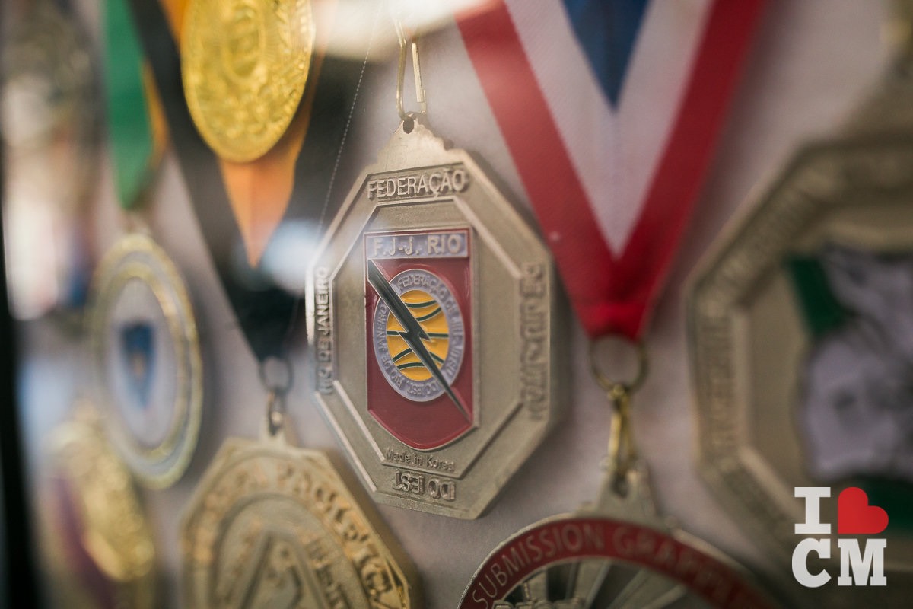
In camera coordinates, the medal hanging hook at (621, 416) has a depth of 17.3 centimeters.
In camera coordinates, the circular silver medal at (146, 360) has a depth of 27.2 centimeters.
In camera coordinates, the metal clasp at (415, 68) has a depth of 19.5 centimeters.
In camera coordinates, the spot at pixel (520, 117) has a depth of 18.2 centimeters.
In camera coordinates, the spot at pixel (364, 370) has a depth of 20.6 centimeters.
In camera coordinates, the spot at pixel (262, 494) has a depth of 23.2 centimeters.
